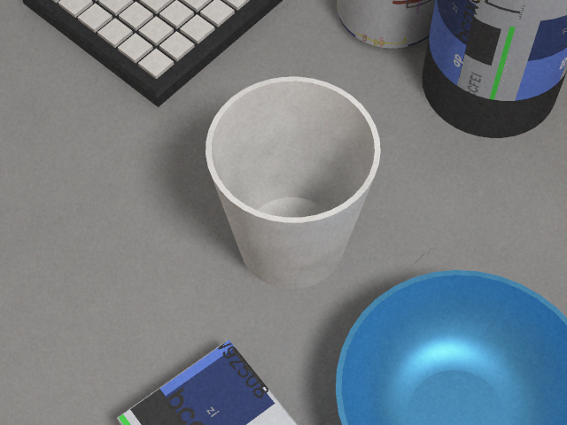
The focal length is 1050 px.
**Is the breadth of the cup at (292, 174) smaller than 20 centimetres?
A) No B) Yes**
B

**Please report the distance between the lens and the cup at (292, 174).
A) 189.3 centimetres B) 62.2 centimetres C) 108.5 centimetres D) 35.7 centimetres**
B

